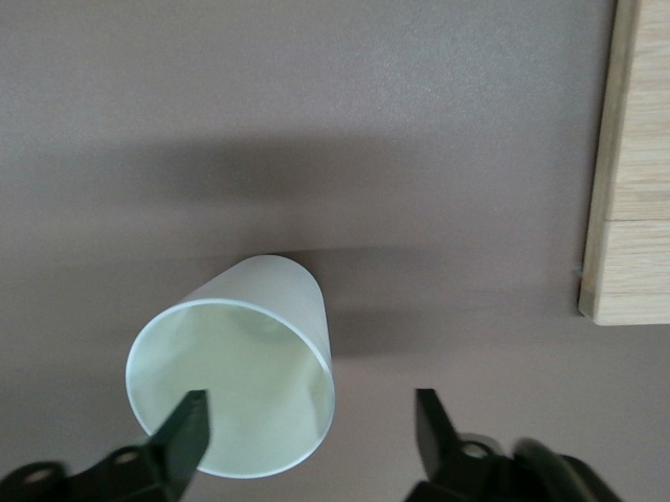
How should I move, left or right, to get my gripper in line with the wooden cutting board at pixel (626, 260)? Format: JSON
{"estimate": "right"}

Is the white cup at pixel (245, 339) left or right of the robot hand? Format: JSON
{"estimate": "left"}

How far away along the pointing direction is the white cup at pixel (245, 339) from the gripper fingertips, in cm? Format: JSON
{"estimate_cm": 5.6}

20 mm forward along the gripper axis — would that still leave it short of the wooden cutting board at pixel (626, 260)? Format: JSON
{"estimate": true}

